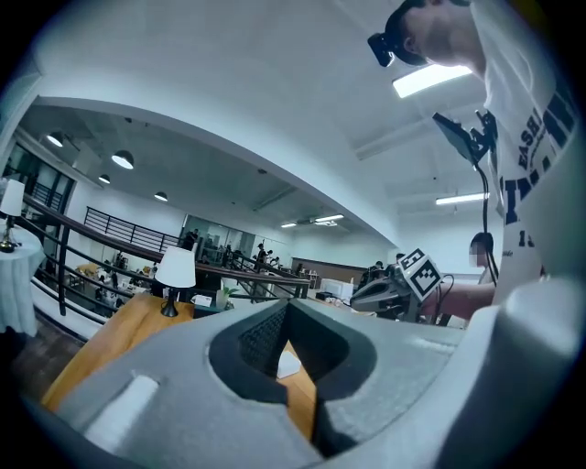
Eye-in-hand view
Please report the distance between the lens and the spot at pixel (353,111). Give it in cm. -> 174 cm
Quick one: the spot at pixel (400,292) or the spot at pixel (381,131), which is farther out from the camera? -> the spot at pixel (381,131)
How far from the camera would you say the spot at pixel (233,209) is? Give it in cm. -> 580 cm
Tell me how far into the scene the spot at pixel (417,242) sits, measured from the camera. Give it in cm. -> 325 cm
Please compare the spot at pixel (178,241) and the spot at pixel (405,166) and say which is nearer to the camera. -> the spot at pixel (405,166)
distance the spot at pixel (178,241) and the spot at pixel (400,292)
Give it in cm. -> 702 cm
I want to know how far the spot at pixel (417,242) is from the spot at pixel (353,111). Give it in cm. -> 387 cm
